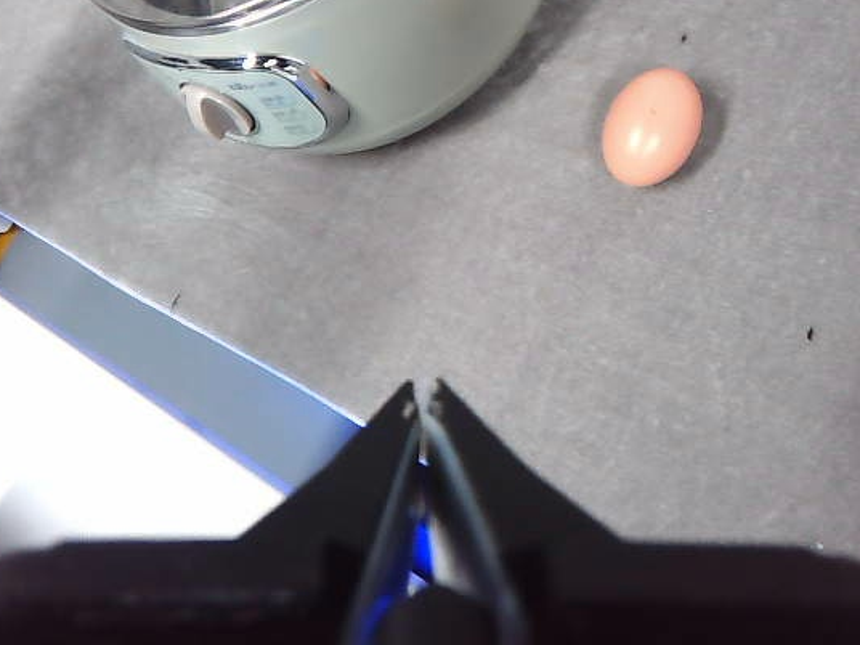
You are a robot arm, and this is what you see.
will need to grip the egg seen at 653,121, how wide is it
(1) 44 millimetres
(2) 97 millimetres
1

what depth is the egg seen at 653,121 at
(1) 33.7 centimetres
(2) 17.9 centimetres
1

